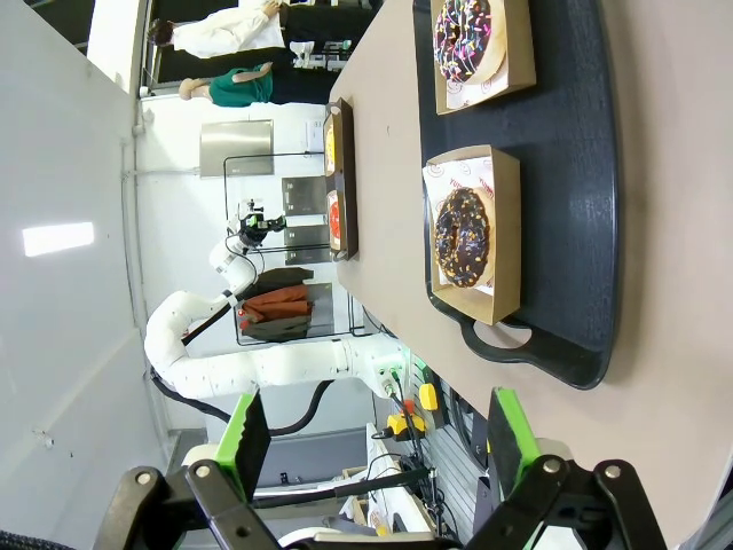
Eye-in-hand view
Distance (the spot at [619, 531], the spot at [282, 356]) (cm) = 105.2
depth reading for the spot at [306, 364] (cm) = 107.7
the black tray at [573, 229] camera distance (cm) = 26.8
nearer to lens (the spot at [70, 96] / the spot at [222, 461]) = spot at [222, 461]
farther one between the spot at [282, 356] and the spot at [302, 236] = spot at [302, 236]
